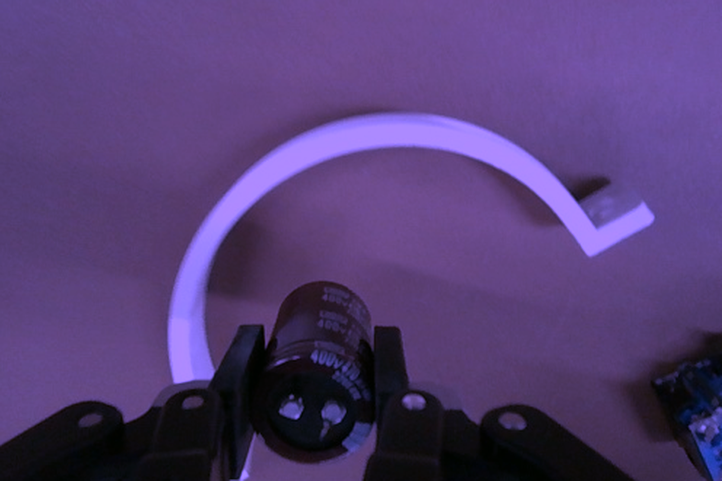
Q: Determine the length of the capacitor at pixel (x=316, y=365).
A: 1.9in
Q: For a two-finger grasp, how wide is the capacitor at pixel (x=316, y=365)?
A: 1.1in
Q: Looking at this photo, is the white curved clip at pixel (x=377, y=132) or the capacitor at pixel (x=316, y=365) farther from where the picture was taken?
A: the white curved clip
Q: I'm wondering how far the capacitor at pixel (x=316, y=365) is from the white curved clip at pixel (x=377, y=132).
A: 3.1in
